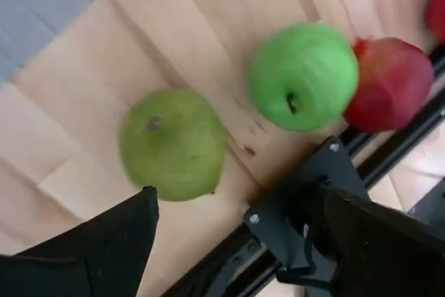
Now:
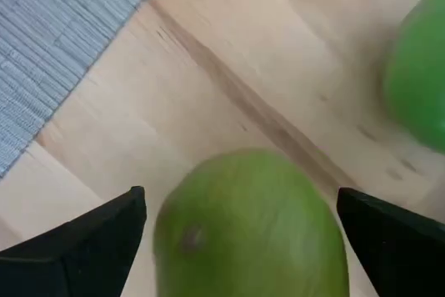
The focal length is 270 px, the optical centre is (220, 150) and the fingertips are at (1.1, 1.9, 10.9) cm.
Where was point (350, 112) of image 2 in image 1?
[231, 89]
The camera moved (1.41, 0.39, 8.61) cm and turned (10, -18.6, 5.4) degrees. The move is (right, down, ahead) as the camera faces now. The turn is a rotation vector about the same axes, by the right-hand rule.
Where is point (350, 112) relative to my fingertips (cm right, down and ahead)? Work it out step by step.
Same point in image 1: (231, 89)
Lens distortion: small
Without the rotation = (231, 89) rotated by (-10, 18.6, -5.4) degrees = (318, 130)
Parallax in x = 318 − 350 = -32 px
Pixels from centre = 318 − 220 = 98 px
Depth = (focal length × move right − pixels from centre × move ahead) / parallax = (270 × 1.41 − 98 × 8.61) / (-32) = (380.7 − 843.78) / (-32) = -463.08 / (-32) = 14.5 cm
Right of the camera = (x − centre x) × depth / focal length = (350 − 220) × 14.5 / 270 = 7.0 cm
Down from the camera = (y − centre y) × depth / focal length = (112 − 150) × 14.5 / 270 = -2.0 cm
From the fingertips = (right, down, depth) − fingertips = (7.0, -2.0, 14.5) − (1.1, 1.9, 10.9) = (5.9, -3.9, 3.6) cm
Is that point where the fingertips would close? no
